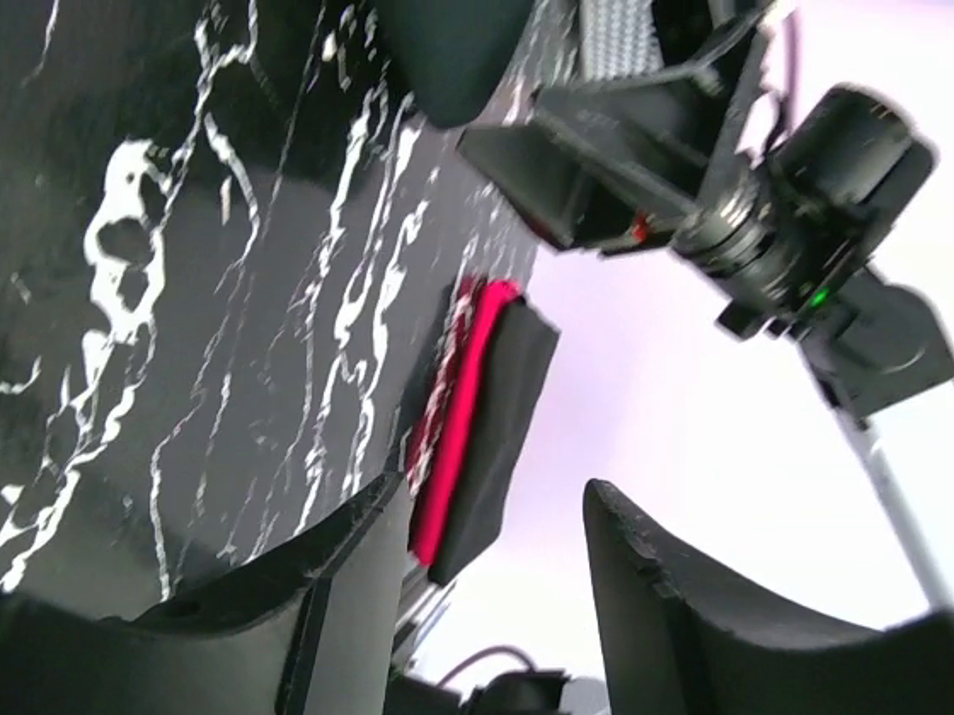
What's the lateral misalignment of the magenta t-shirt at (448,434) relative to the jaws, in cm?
4.1 centimetres left
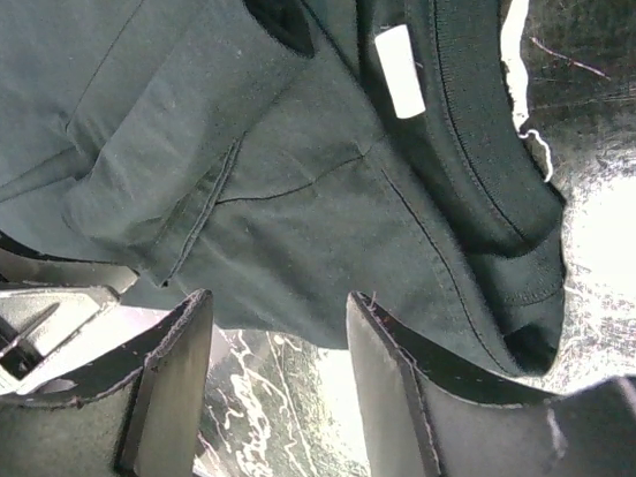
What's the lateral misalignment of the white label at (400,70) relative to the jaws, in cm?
4.5 centimetres right
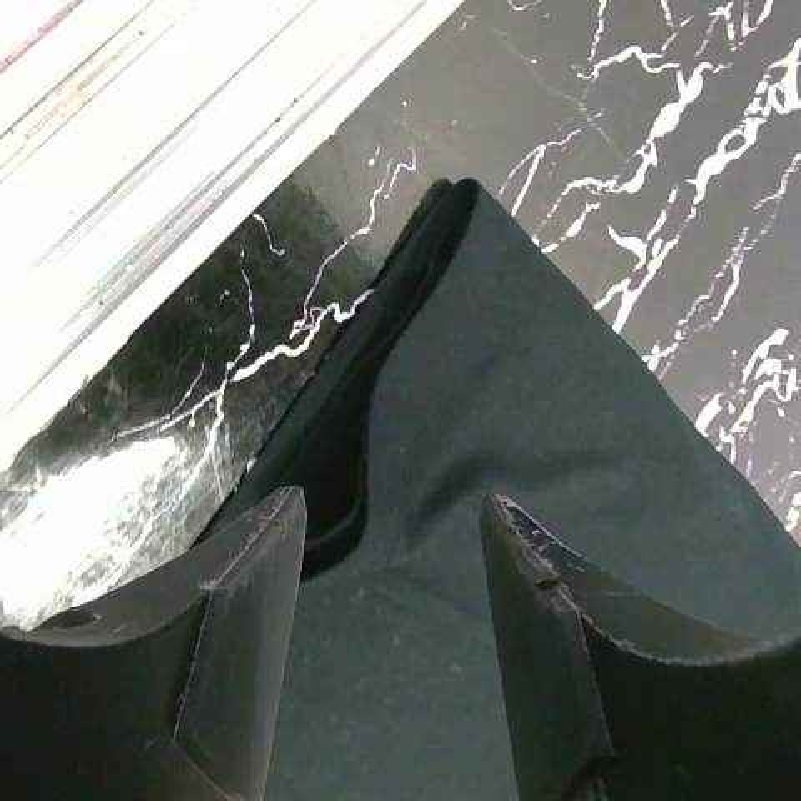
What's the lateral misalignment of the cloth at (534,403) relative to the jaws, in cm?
5.0 centimetres right
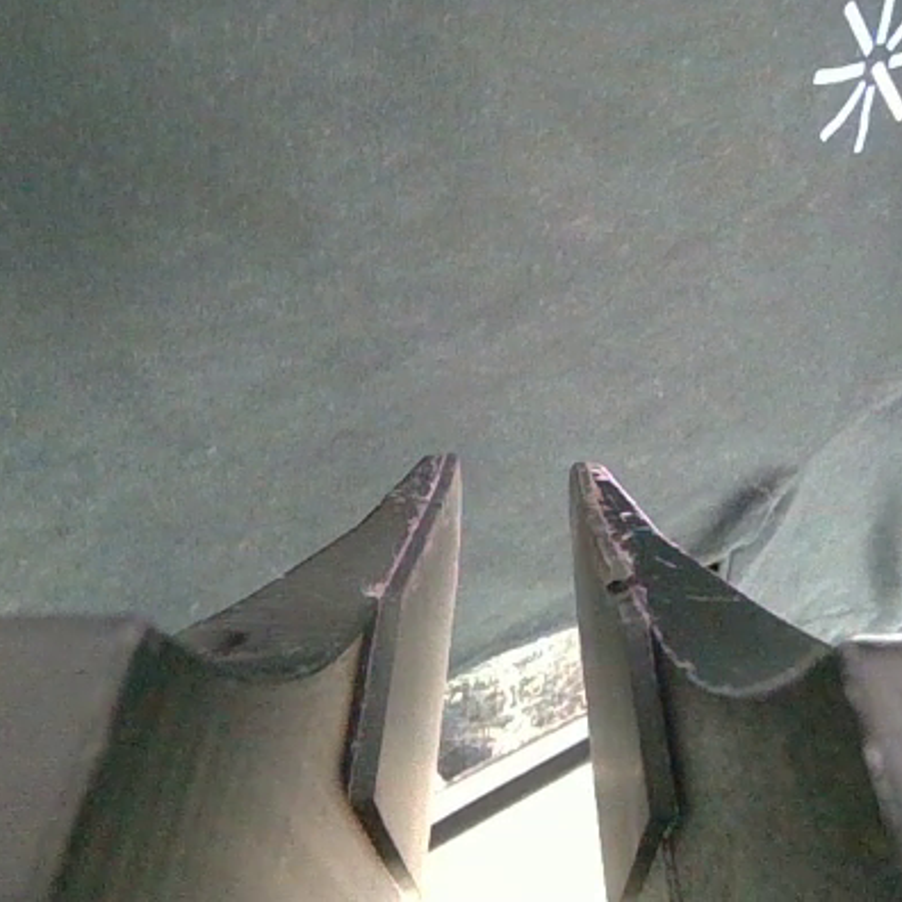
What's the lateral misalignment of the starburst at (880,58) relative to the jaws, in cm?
10.6 centimetres right
